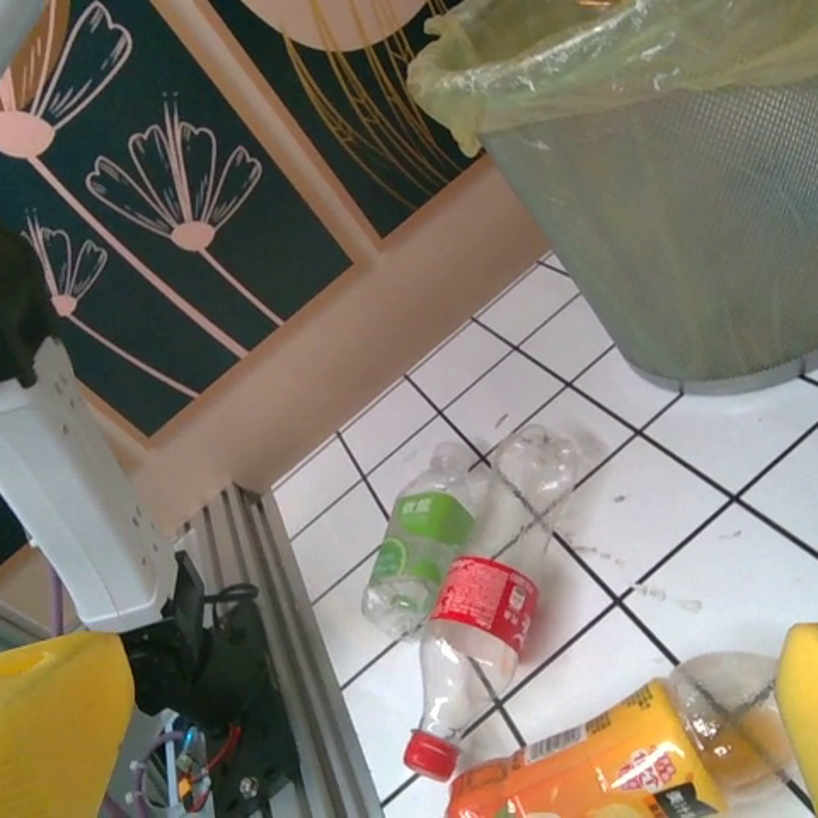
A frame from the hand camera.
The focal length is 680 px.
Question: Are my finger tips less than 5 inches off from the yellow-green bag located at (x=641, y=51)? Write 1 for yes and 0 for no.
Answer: 0

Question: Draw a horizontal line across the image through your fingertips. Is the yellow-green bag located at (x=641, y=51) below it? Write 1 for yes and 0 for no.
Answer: 0

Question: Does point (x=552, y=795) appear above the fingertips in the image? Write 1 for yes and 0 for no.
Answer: 0

